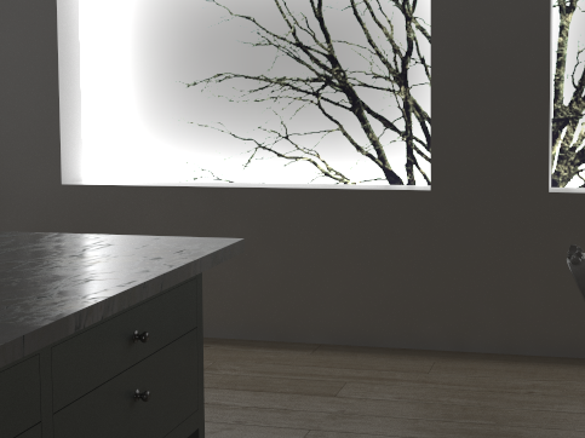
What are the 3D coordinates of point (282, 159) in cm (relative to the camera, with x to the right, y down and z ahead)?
(-5, -29, 516)

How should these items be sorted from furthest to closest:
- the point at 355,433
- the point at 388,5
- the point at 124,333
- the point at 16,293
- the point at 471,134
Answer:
the point at 388,5 > the point at 471,134 > the point at 355,433 > the point at 124,333 > the point at 16,293

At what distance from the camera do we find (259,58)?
5.13 m

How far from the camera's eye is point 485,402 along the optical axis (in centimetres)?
387

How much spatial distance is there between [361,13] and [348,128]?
541 millimetres

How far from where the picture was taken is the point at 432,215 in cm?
459

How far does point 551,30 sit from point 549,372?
4.64ft

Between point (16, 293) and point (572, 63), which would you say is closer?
point (16, 293)

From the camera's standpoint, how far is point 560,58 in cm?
476

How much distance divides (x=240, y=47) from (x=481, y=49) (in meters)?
1.26

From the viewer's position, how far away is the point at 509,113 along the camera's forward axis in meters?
4.45

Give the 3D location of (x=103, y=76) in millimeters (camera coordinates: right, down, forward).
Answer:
(-947, -714, 5367)

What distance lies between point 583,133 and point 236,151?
64.3 inches

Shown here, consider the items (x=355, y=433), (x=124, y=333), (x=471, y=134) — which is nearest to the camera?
(x=124, y=333)

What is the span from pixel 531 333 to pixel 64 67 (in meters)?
2.45

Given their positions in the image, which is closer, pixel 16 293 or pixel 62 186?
pixel 16 293

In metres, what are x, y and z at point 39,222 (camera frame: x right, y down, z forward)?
(-1.20, 0.01, 5.10)

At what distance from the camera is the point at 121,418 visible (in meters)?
2.41

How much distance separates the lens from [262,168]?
5.20 meters

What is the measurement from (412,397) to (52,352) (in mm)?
2093

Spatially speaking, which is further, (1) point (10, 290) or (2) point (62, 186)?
(2) point (62, 186)

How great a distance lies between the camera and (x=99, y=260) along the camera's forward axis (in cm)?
256

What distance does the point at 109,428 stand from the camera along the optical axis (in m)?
2.35
